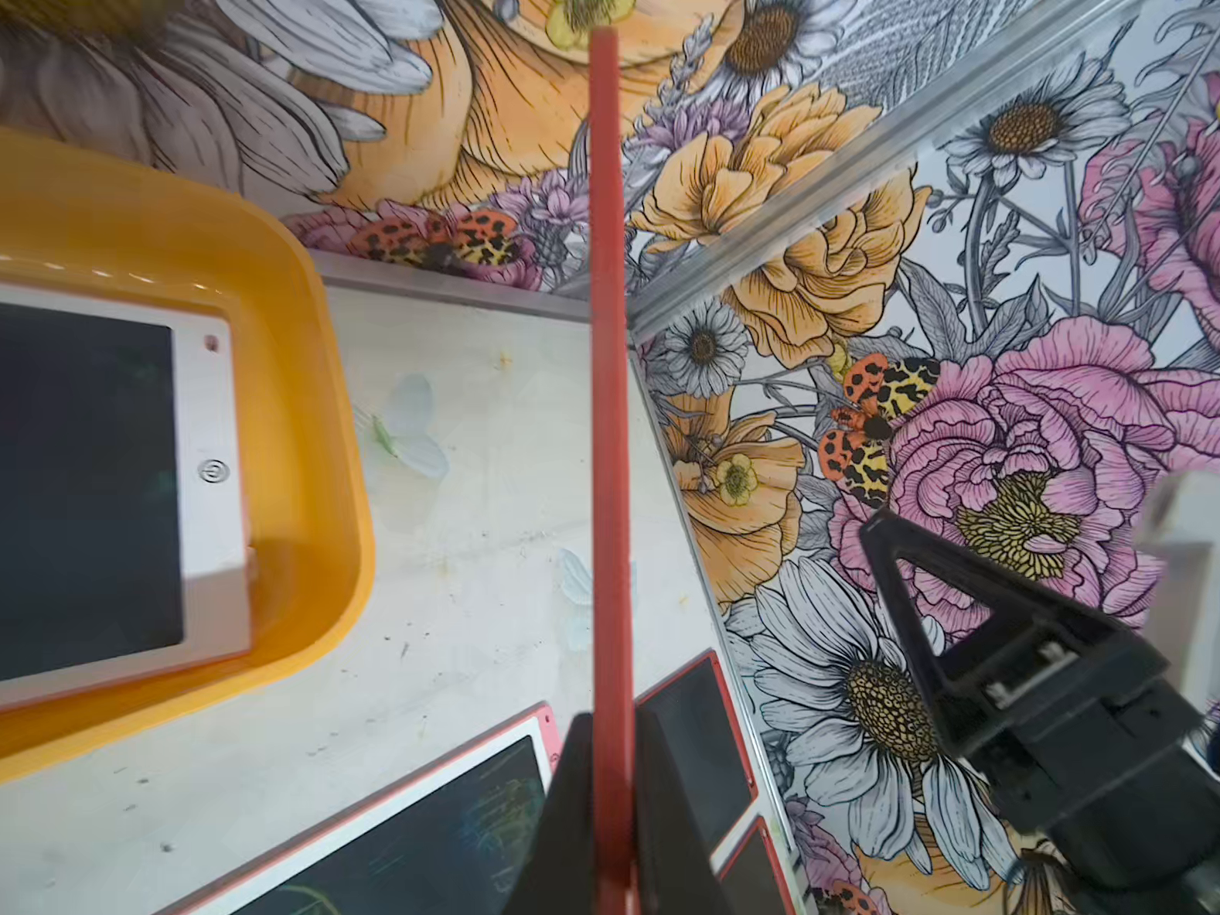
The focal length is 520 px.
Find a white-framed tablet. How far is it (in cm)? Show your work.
Location: (66, 446)
Opposite edges: (71, 295), (71, 691)
Size in pixels = 691 − 295 = 396 px
Real size ≈ 18.6 cm
Distance = focal length × real size ÷ size in pixels = 520 × 18.6 ÷ 396 = 24.4 cm
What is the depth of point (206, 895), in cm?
24.7
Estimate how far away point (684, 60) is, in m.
0.372
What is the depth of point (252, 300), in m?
0.328
